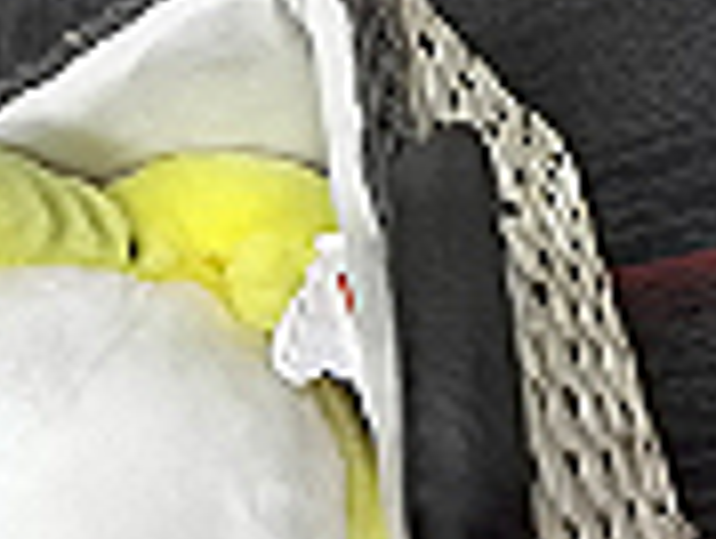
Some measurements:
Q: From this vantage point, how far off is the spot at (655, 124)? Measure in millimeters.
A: 287 mm
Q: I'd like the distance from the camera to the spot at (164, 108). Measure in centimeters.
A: 24 cm
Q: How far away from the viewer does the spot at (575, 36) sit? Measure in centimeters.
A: 31 cm
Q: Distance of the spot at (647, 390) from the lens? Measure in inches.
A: 11 in
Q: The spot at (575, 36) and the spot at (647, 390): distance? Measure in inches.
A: 6 in
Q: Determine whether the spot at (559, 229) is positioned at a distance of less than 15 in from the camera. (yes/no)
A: yes
